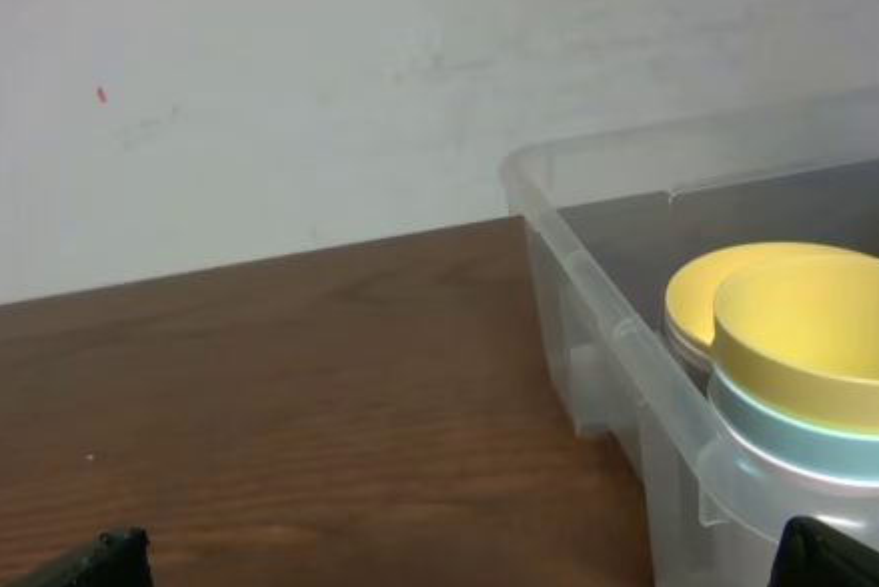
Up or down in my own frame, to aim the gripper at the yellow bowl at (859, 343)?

In the gripper's own frame, pointing straight at the yellow bowl at (859, 343) requires the gripper to move down.

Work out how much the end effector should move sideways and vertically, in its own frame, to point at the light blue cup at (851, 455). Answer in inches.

Go 4.4 inches to the right and 1.5 inches down.

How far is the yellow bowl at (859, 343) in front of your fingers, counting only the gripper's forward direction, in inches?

4.6 inches more.

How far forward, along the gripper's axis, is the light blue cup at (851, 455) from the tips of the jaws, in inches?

Still 2.9 inches.

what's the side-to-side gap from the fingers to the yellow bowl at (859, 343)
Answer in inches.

Around 5.3 inches to the right.

